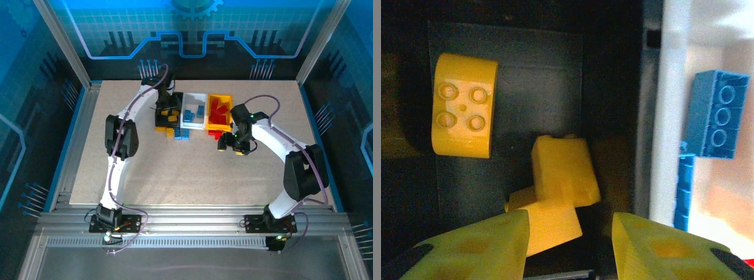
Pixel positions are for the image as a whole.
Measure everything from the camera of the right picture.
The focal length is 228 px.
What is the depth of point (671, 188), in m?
0.10
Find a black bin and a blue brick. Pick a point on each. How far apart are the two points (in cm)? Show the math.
Black bin: pixel (526, 76), depth ≈ 15.1 cm
Blue brick: pixel (719, 114), depth ≈ 16.9 cm
Difference across the image ≈ 14.3 cm
Depth difference = 16.9 - 15.1 = 1.8 cm
Straight-line distance = sqrt(difference across the image^2 + depth difference^2) = sqrt(14.3^2 + 1.8^2) = 14.4 cm
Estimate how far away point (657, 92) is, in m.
0.09
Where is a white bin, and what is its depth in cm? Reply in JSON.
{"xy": [669, 116], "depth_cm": 9.4}
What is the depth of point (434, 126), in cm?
12.4
